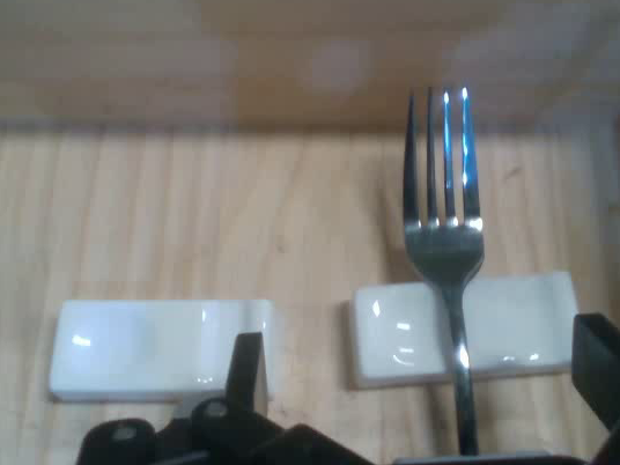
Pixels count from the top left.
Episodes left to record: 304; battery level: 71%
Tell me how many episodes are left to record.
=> There are 304 episodes left to record.
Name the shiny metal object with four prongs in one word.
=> Fork
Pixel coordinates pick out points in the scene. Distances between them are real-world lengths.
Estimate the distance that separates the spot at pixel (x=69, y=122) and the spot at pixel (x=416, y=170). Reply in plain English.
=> Taking depth into account, the spot at pixel (x=69, y=122) and the spot at pixel (x=416, y=170) are 5.4 inches apart.
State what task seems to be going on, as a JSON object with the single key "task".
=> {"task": "picking up or placing a fork on a white rest"}
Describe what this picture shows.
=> A metal fork lies across one of two glossy white rectangular pieces on a light wooden surface, with dark gripper parts visible along the bottom and right edges.
